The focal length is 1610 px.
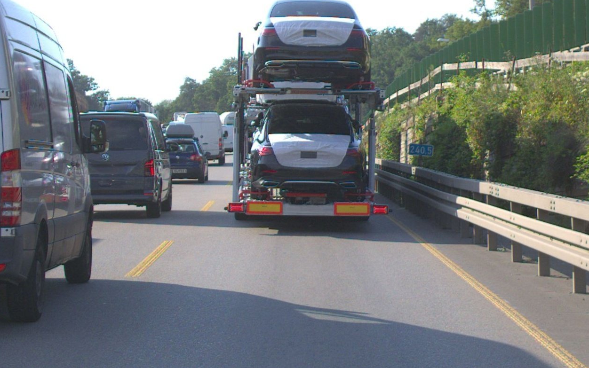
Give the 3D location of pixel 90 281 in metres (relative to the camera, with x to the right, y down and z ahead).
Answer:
(-2.01, 0.96, 15.87)

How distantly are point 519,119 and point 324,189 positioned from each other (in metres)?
5.62

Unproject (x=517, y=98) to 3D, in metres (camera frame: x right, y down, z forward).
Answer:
(4.24, -1.61, 30.55)

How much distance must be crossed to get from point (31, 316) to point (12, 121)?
157 cm

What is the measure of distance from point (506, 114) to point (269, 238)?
327 inches

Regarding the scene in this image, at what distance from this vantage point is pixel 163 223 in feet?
91.3

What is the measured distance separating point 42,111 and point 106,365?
2235 mm

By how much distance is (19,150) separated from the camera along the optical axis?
1164cm

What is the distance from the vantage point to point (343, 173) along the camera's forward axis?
977 inches

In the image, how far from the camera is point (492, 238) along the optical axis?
23293 mm

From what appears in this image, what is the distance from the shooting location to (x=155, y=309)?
47.0 feet

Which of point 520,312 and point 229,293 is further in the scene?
point 229,293

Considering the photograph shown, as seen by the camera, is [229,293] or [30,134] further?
[229,293]

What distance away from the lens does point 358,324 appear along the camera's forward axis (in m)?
13.4

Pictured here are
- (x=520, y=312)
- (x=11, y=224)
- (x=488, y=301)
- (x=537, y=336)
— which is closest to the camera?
(x=11, y=224)

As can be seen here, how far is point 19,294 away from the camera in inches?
471

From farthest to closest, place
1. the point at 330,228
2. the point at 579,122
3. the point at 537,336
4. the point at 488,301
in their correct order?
the point at 330,228, the point at 579,122, the point at 488,301, the point at 537,336

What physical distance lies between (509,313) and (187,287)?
11.9ft

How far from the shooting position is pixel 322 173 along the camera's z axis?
24727 mm

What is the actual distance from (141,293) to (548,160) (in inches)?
489

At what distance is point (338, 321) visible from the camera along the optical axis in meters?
13.6

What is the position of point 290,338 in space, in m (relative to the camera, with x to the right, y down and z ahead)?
(-0.03, 1.19, 12.50)

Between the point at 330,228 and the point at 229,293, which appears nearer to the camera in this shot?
the point at 229,293
